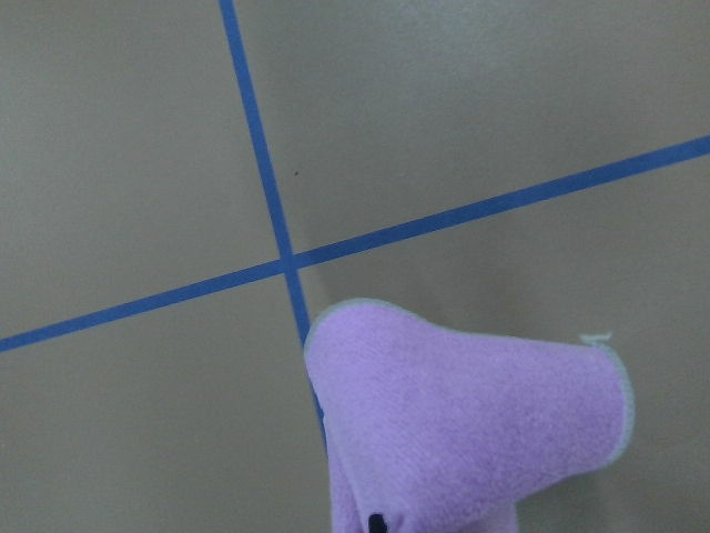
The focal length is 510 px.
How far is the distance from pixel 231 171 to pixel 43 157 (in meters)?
0.160

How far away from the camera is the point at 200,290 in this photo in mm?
367

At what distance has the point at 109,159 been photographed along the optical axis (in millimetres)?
381

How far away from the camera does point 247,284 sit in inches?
14.07

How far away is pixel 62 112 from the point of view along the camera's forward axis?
0.389m

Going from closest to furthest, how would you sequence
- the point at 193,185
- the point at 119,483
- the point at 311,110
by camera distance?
the point at 311,110, the point at 193,185, the point at 119,483

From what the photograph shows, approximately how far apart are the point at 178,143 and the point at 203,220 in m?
0.058

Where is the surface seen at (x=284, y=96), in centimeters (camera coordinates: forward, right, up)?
(34.6, -4.8, 11.4)

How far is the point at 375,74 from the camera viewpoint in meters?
0.330

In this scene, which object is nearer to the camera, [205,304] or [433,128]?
[433,128]

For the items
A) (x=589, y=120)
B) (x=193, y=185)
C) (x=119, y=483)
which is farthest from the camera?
(x=119, y=483)

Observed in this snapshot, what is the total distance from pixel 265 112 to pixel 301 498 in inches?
10.44

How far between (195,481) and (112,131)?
26.4 centimetres

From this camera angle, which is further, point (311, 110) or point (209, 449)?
point (209, 449)

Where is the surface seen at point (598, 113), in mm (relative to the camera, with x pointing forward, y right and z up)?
(299, 141, 88)

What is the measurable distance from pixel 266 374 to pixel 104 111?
0.749ft

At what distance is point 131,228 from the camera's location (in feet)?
1.242

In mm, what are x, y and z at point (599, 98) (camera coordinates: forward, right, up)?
(298, 142, 97)

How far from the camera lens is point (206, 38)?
0.358m

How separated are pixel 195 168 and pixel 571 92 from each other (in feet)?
0.822

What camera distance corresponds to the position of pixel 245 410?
36.1cm

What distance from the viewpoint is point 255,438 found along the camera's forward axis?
360mm

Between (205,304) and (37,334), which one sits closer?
(205,304)
